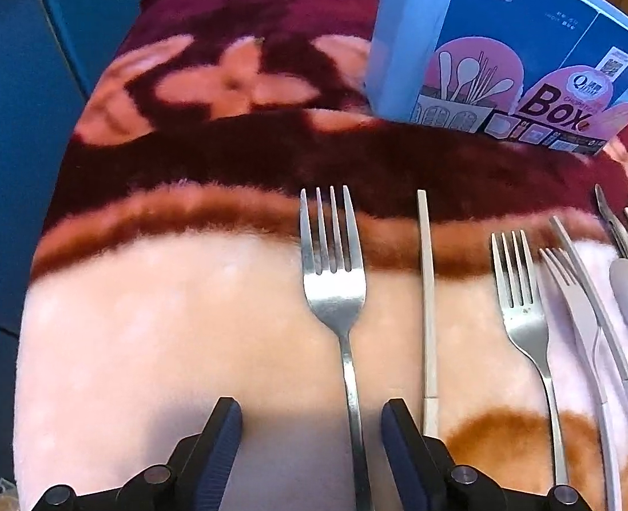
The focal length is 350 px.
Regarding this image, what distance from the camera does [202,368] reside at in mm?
119

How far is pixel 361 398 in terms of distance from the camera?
0.380ft

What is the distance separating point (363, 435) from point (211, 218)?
10.5 centimetres

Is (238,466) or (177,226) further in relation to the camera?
(177,226)

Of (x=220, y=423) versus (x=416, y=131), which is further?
(x=416, y=131)

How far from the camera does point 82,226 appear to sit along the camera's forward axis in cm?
14.6

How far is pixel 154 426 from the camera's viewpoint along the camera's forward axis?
10.8 centimetres

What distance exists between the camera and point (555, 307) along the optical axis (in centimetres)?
13.4

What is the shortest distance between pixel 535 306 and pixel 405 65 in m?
0.130

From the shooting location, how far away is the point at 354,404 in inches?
4.49

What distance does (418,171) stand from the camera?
0.535 ft

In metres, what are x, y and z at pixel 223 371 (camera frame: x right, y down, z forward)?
(-0.033, 0.041, 0.118)

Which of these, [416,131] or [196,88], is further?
[196,88]

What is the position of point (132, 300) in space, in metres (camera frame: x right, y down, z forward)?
(-0.073, 0.016, 0.129)

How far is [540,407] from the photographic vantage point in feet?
0.375

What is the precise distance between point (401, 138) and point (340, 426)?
14.1 cm

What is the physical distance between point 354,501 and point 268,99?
0.698 feet

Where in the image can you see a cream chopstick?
[429, 313]
